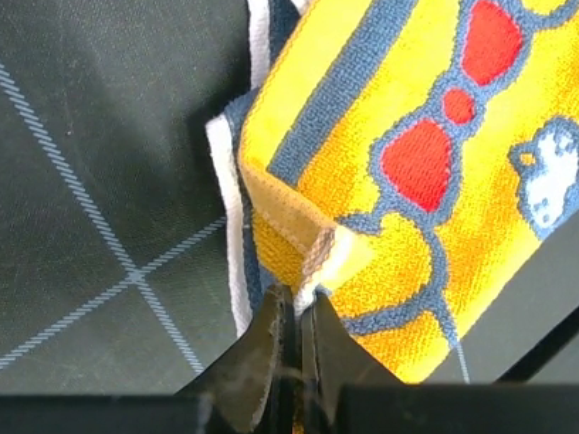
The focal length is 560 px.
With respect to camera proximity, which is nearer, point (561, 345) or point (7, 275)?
point (7, 275)

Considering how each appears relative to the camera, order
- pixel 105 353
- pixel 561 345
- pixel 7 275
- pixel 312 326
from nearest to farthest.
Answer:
pixel 312 326 → pixel 7 275 → pixel 105 353 → pixel 561 345

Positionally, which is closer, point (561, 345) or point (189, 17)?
point (189, 17)

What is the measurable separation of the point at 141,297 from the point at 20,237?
40mm

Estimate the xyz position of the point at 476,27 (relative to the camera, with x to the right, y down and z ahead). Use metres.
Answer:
(0.058, -0.058, 0.171)

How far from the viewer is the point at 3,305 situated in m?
0.15

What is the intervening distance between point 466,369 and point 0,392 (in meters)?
0.21

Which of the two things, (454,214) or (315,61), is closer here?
(315,61)

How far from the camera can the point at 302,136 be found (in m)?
0.16

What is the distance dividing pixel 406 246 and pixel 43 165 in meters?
0.10

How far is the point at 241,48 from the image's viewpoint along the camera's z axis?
165mm

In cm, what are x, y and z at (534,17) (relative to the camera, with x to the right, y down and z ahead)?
(8.0, -6.5, 17.9)

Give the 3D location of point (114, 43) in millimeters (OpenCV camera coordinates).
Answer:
(-45, -45, 147)

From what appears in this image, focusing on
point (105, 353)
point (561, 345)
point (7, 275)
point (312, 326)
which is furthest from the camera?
point (561, 345)

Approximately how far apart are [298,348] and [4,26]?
0.10m

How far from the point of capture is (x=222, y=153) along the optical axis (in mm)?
155

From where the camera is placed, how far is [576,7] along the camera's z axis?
7.19 inches

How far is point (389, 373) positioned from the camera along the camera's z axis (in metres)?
0.09

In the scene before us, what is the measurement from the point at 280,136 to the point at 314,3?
37mm

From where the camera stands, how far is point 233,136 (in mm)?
154

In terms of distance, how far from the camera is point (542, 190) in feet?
0.61

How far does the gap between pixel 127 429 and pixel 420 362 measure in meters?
0.15

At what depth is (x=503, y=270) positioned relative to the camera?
7.06 inches
